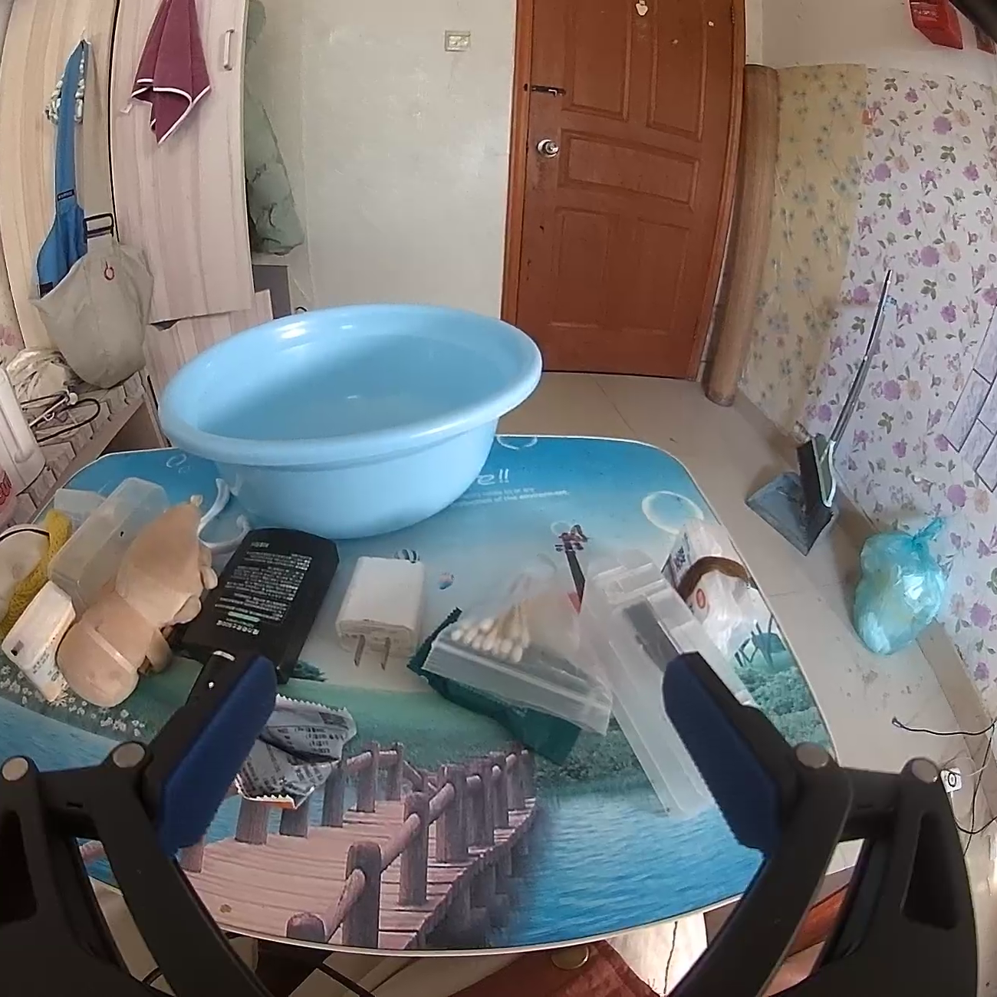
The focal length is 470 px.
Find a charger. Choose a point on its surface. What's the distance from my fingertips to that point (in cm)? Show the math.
Where the fingertips would meet: at (473, 647), depth ≈ 12.9 cm
Charger: at (383, 600), depth ≈ 21.7 cm
Ahead = object depth − fingertip depth = 21.7 − 12.9 = 8.8 cm
Right of the fingertips ≈ -4.2 cm
Down from the fingertips ≈ 0.3 cm
Distance = √(ahead² + right² + down²) = √(8.8² + (-4.2)² + 0.3²) = 9.8 cm
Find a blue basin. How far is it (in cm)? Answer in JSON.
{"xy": [273, 396], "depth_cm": 35.5}
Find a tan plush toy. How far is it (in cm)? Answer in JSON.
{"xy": [162, 580], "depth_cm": 19.0}
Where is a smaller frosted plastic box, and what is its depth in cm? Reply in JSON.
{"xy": [85, 566], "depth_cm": 18.0}
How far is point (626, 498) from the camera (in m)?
0.328
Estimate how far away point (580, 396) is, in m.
1.635
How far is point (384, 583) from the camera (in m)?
0.226
